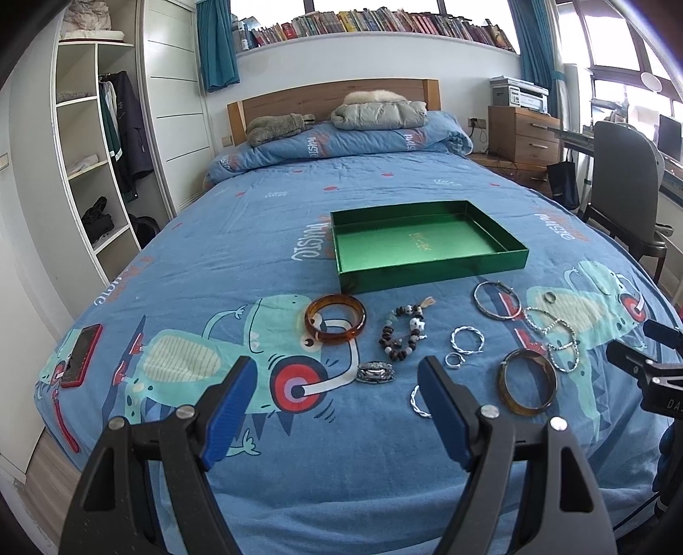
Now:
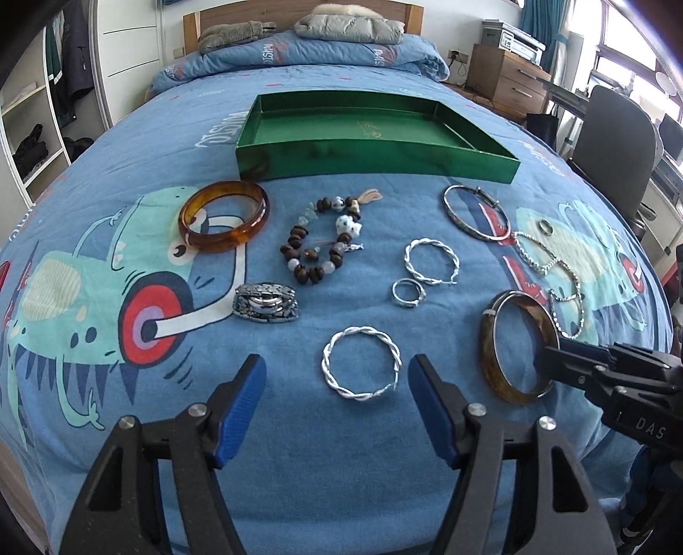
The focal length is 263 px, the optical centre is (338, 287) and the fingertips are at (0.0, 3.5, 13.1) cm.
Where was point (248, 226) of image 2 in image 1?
[355, 328]
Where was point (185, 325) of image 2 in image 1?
[324, 388]
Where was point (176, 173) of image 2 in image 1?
[283, 281]
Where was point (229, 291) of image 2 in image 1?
[350, 367]
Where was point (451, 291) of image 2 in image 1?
[479, 356]
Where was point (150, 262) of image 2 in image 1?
[286, 349]
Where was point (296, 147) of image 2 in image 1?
[376, 270]
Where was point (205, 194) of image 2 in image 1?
[317, 303]
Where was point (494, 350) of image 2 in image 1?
[505, 384]
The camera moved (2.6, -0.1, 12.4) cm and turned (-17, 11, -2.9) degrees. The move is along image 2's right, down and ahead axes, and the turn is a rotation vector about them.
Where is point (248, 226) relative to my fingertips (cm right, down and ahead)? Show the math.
Match in image 1: (355, 328)
Lens distortion: too large to triangulate
Depth by eye ≈ 17.4 cm
Right of the camera ≈ -6.3 cm
Down from the camera ≈ -4.3 cm
From the fingertips = (right, down, depth) - fingertips = (-6.3, -4.3, 17.4) - (0.0, 3.5, 13.1) = (-6.3, -7.8, 4.3) cm
Between the fingers? no
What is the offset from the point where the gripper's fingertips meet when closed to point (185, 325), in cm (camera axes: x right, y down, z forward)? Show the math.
Match in image 1: (324, 388)
Lens distortion: too large to triangulate
Depth by eye ≈ 13.8 cm
Right of the camera ≈ -9.2 cm
Down from the camera ≈ 2.3 cm
From the fingertips = (right, down, depth) - fingertips = (-9.2, 2.3, 13.8) - (0.0, 3.5, 13.1) = (-9.2, -1.2, 0.7) cm
Between the fingers? no
